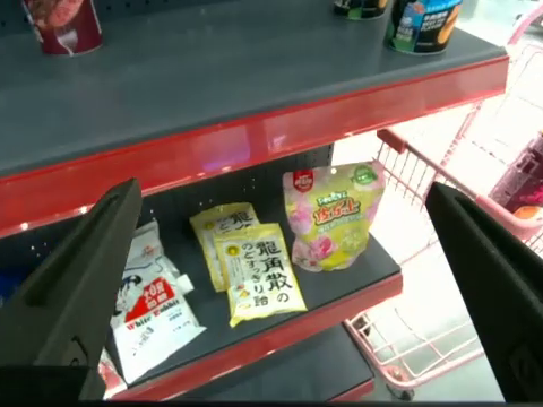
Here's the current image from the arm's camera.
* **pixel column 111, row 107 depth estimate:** 31.3 centimeters
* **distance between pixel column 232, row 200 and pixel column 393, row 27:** 49.1 centimeters
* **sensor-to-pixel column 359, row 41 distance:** 41.4 centimeters
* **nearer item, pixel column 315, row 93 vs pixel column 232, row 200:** Pixel column 315, row 93
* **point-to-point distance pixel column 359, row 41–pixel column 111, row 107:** 27.2 centimeters
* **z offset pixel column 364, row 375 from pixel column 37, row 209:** 69.6 centimeters
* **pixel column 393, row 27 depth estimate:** 40.0 centimeters
